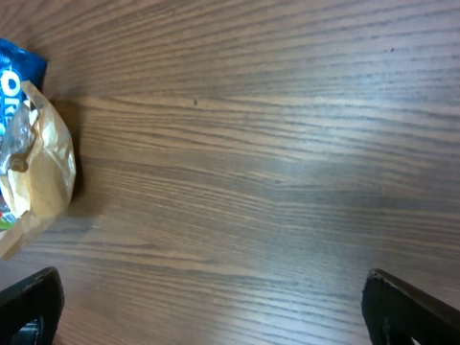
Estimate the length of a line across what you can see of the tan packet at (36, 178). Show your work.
True span ≈ 15.6 cm
Edges: (20, 248), (54, 107)
Span in the image = √((54 − 20)² + (248 − 107)²) = 145 px
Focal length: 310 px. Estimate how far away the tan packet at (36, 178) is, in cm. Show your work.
Depth = focal length × true span / span in the image = 310 × 15.6 / 145 = 33.4 cm
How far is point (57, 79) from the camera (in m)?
0.393
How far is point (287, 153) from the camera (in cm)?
27.3
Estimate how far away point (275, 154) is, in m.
0.277
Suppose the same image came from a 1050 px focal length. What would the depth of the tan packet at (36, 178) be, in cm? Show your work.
Depth = focal length × true span / span in the image = 1050 × 15.6 / 145 = 113.0 cm
